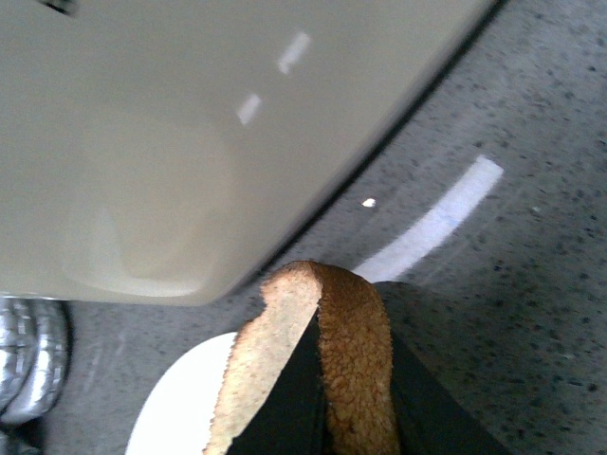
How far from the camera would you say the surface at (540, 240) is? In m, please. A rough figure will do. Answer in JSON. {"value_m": 0.13}
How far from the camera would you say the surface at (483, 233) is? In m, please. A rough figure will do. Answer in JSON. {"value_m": 0.14}
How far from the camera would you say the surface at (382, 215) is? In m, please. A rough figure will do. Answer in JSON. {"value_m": 0.16}
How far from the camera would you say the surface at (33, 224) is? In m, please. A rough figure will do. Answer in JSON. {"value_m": 0.10}
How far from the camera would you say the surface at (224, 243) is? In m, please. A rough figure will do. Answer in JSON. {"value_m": 0.15}
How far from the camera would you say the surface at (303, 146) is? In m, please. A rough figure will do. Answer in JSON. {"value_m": 0.13}
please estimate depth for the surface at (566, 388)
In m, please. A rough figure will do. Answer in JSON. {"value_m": 0.11}
